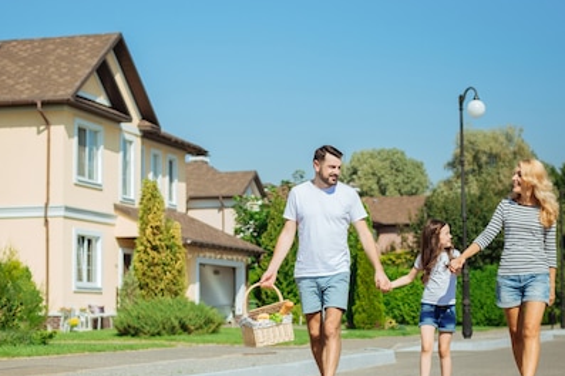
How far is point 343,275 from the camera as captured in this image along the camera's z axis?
9.87 metres

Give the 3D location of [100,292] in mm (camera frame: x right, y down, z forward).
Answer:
(-5507, 3165, 34167)

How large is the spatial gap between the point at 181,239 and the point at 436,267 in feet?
78.7

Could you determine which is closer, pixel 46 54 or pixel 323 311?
pixel 323 311

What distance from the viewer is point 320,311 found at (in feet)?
32.6

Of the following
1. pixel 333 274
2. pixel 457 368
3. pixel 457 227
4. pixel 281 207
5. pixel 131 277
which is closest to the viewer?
pixel 333 274

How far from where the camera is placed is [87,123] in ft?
111

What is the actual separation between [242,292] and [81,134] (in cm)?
1253

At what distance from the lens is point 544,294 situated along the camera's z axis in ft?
32.0

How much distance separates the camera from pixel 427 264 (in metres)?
10.4

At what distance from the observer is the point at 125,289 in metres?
32.5

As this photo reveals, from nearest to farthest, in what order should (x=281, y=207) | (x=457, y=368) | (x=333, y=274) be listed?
(x=333, y=274) < (x=457, y=368) < (x=281, y=207)

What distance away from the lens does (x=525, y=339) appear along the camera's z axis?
9823 mm

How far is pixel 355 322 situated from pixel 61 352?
803 inches

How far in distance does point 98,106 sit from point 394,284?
24.3m

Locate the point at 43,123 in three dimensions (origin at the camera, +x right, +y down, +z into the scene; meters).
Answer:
(-6.90, -1.87, 32.79)

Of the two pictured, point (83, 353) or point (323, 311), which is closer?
point (323, 311)

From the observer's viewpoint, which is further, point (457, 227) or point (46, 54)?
point (457, 227)

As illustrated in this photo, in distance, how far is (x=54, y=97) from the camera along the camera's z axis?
32213mm

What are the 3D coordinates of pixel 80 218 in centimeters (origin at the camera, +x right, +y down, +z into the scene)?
(-594, 90, 3329)

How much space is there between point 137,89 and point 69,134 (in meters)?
5.50

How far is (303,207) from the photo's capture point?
9.95 m

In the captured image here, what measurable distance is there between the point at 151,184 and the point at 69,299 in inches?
164
